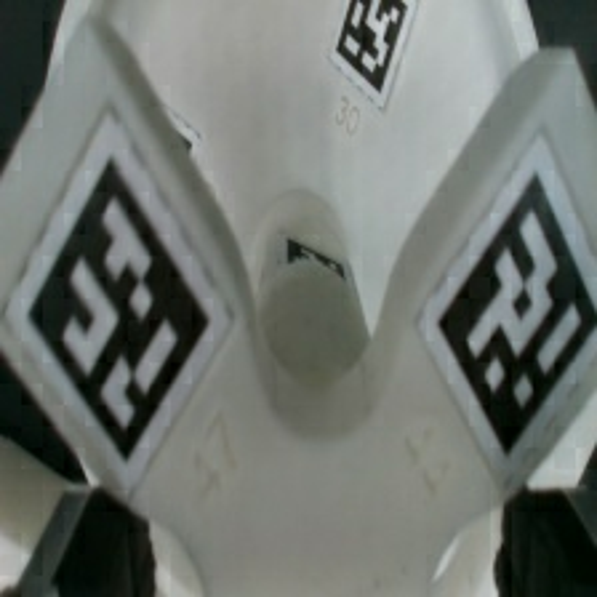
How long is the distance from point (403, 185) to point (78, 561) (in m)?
0.142

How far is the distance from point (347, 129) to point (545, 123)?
122mm

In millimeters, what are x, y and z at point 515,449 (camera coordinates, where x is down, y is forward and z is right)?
(13, 64, 32)

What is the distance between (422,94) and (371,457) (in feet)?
0.422

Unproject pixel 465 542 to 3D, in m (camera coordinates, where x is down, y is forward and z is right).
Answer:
(0.065, 0.196, 0.075)

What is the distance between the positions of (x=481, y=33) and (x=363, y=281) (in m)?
0.071

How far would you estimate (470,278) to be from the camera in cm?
5.5

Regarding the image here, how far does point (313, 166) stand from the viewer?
173 mm

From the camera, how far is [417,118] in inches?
6.71

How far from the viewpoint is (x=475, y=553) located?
191 mm

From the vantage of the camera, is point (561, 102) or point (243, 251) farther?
point (243, 251)

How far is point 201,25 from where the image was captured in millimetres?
161

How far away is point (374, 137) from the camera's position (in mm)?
171

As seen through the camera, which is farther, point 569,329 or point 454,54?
point 454,54

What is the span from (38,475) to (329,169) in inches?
6.09

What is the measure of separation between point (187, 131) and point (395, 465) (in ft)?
0.434

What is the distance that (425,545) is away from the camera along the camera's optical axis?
6.4 centimetres

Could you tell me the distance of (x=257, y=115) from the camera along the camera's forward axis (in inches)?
6.62

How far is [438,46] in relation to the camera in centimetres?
16.6

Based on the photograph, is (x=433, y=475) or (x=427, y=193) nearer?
(x=433, y=475)

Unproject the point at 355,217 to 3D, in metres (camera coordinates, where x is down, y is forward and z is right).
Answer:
(-0.018, 0.177, 0.022)
